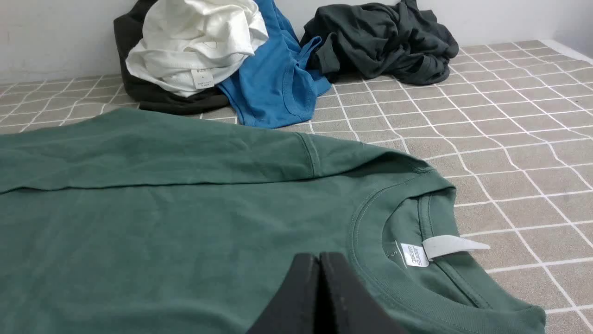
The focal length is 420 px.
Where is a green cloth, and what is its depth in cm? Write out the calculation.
Location: (383, 40)
Opposite edges: (300, 42), (456, 42)
Apparent size = 456 - 300 = 156 px
Physical size ≈ 25.6 cm
Distance from the camera = focal length × physical size / apparent size = 420 × 25.6 / 156 = 68.9 cm
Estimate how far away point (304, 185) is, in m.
0.424
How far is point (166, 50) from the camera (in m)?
0.576
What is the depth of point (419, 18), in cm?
68.0
